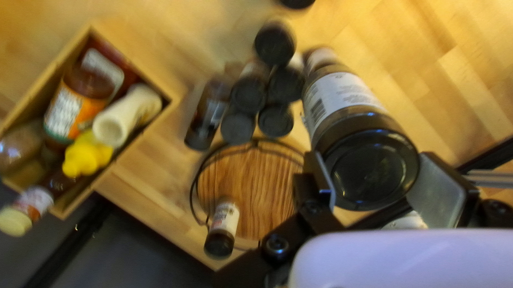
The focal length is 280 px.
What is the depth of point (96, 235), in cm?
68.2
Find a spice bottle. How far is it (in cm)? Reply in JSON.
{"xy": [220, 241], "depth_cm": 42.6}
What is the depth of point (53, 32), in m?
0.416
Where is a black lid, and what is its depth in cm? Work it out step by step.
Location: (275, 116)
Edges: (258, 124), (293, 118)
Size in the image = sqrt((293 - 258)^2 + (124 - 118)^2) = 36 px
Real size ≈ 4.3 cm
Distance from the camera = focal length * real size / size in the image = 280 * 4.3 / 36 = 33.4 cm
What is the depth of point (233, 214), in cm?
48.5
